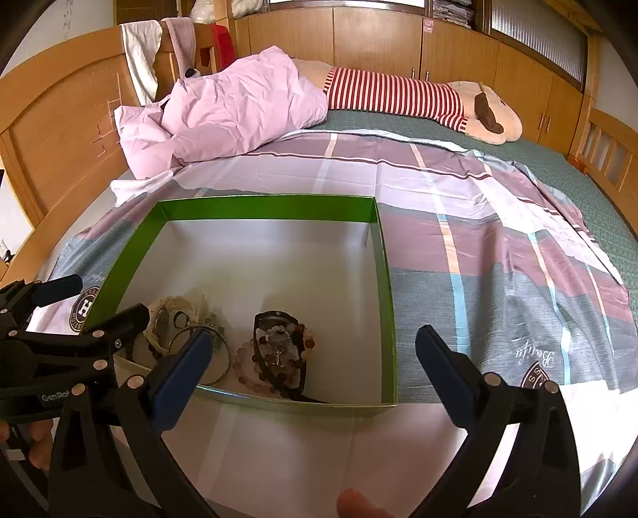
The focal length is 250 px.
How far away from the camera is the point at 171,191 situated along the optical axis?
40.5 cm

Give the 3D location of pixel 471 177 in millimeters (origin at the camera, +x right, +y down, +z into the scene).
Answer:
(330, -171, 422)

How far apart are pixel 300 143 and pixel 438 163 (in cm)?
32.5

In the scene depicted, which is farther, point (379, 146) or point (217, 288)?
point (379, 146)

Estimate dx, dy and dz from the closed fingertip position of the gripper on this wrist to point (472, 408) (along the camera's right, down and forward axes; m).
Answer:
(0.047, 0.009, -0.076)

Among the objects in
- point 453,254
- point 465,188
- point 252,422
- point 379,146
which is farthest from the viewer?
point 379,146

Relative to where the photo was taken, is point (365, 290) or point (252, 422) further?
point (365, 290)

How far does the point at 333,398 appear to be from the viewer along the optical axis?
185 mm

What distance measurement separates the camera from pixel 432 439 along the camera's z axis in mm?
150

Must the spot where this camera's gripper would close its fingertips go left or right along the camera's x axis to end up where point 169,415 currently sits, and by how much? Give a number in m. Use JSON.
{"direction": "left", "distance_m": 0.047}

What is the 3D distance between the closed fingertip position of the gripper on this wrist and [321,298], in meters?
0.13

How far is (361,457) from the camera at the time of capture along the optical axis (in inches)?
5.82

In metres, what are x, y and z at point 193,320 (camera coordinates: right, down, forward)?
(-0.121, 0.061, 0.217)

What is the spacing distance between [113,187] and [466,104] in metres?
1.08

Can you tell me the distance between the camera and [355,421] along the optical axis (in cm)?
17.0

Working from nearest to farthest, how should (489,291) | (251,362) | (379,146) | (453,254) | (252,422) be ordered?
(252,422) → (251,362) → (489,291) → (453,254) → (379,146)

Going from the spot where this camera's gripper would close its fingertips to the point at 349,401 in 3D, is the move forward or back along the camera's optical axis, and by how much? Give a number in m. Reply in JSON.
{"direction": "forward", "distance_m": 0.053}

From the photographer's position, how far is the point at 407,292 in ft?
0.84

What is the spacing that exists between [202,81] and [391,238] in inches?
23.09

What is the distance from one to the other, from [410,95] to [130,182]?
885mm

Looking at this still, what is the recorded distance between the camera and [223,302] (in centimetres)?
25.2

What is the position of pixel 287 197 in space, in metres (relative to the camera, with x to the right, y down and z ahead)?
(-0.030, -0.067, 0.260)

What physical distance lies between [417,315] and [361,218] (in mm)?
123

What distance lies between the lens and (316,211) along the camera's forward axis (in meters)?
0.27

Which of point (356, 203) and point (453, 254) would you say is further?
point (453, 254)

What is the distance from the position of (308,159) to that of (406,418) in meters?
0.47

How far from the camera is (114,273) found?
199 millimetres
